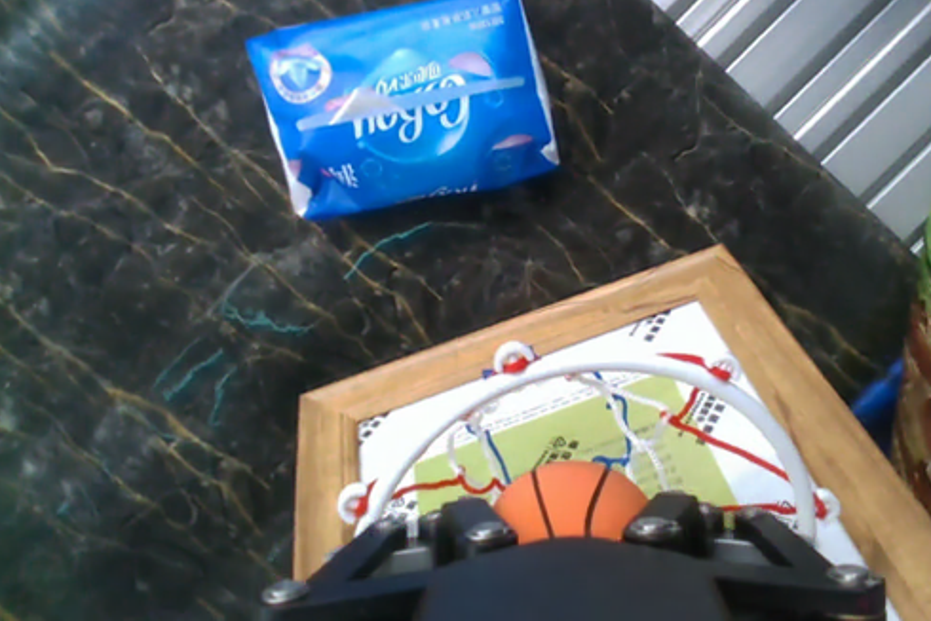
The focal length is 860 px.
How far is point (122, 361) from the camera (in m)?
0.482
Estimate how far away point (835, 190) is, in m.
0.513
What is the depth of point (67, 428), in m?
0.483
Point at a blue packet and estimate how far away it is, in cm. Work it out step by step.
Pixel: (403, 88)
Edges: (273, 131), (541, 78)
Apparent span = sqrt((541 - 273)^2 + (131 - 78)^2) = 273 px
Real span: about 13.8 cm
Depth = focal length * real span / apparent span = 860 * 13.8 / 273 = 43.5 cm
